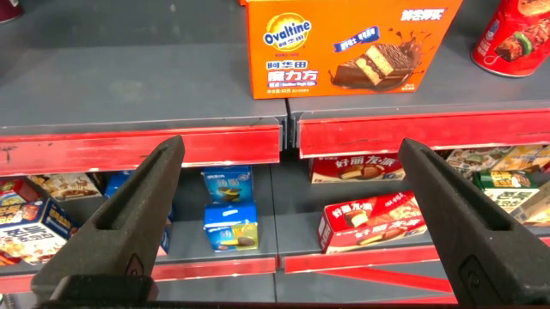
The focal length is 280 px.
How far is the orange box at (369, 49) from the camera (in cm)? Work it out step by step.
Real size ~ 17.5 cm
Endpoints: (248, 49), (436, 49)
Size in the image = 436 - 248 = 188 px
Distance from the camera = focal length * real size / size in the image = 280 * 17.5 / 188 = 26.1 cm
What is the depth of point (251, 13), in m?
0.232
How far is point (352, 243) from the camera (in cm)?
54.0
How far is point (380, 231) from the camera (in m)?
0.524
